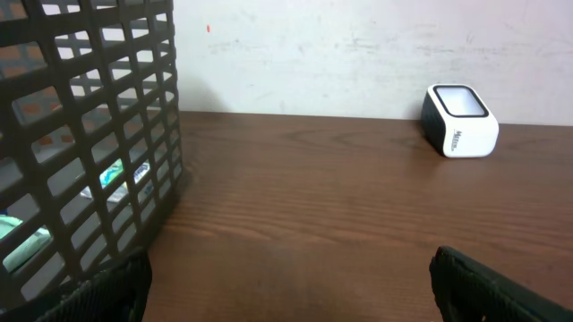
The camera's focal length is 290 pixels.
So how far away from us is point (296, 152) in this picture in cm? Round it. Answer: approx. 48 cm
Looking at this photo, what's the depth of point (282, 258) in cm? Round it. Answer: approx. 29 cm
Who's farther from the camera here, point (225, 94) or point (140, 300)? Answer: point (225, 94)
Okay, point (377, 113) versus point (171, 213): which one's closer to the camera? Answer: point (171, 213)
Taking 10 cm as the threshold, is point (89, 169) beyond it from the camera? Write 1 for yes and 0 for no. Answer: 1
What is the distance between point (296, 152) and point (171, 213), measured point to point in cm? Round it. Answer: approx. 22 cm
